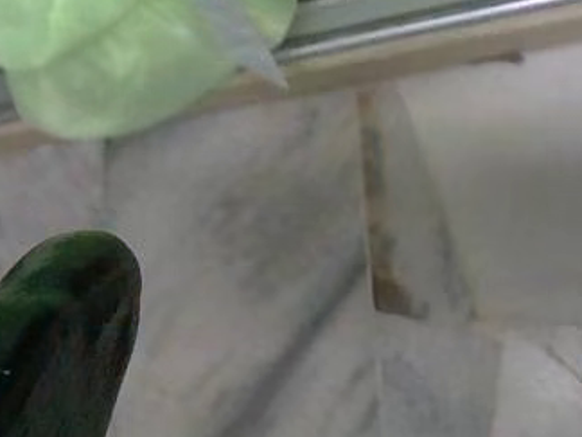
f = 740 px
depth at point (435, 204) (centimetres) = 68
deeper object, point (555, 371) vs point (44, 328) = point (555, 371)
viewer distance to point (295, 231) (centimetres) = 73
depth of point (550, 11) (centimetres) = 59
